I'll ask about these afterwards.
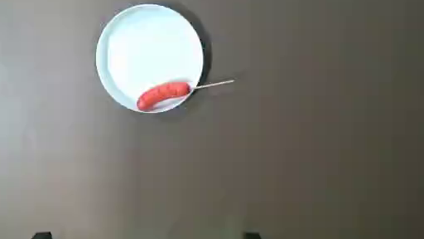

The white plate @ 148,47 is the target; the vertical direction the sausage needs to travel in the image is up.
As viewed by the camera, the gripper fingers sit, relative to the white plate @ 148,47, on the right.
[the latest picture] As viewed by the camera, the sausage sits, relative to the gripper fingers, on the right.
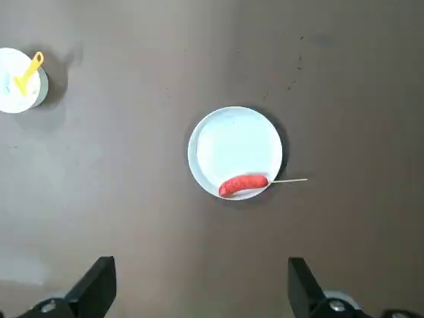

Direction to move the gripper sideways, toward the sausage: right.
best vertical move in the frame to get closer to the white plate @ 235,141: up
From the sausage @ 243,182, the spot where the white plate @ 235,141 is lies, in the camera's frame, 0.02 m left, 0.08 m up and 0.01 m forward.
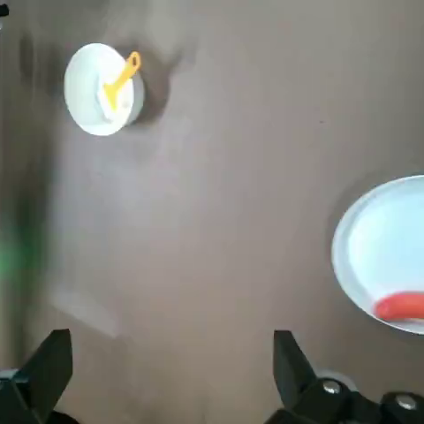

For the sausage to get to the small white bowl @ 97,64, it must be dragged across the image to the left.
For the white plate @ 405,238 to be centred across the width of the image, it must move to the left.
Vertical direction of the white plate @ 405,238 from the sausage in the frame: up
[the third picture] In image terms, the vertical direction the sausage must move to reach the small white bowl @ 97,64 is up.
